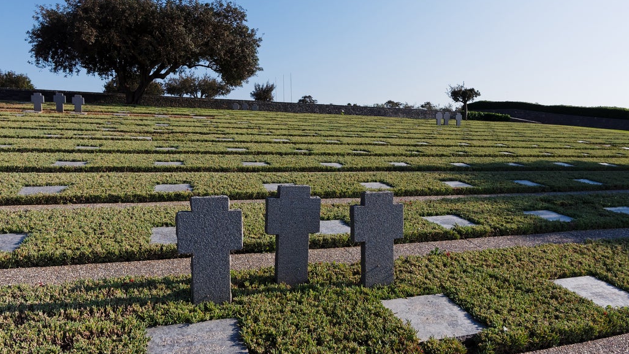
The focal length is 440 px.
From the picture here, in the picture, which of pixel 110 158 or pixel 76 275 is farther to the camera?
pixel 110 158

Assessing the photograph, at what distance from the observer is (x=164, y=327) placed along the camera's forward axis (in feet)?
9.79

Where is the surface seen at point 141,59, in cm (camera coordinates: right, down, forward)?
(-1117, -757, 2891)

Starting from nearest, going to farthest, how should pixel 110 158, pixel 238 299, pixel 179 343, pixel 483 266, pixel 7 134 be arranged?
pixel 179 343
pixel 238 299
pixel 483 266
pixel 110 158
pixel 7 134

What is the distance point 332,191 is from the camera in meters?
7.37

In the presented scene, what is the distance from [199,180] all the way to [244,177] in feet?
2.69

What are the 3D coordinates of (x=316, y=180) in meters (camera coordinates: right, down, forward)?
(0.04, 0.06, 8.22)

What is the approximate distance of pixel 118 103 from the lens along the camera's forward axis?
30.2 metres

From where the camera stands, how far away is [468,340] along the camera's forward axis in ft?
9.78

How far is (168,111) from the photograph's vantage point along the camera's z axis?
968 inches

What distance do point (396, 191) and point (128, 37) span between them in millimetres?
25891

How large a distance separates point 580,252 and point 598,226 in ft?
5.13

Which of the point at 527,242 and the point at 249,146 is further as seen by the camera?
the point at 249,146

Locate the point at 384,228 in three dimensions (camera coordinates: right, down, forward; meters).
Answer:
(0.58, 0.43, 3.65)

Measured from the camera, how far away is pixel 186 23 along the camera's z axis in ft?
98.5

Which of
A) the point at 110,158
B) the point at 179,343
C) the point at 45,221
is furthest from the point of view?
the point at 110,158

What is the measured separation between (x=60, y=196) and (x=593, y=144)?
2040cm

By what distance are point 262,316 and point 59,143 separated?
1001 cm

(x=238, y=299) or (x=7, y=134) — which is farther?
(x=7, y=134)

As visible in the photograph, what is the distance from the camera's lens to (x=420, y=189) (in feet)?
25.8

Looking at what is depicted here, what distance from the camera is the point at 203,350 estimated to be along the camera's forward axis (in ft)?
8.97

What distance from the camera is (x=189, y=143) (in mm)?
12476

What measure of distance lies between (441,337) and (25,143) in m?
11.3
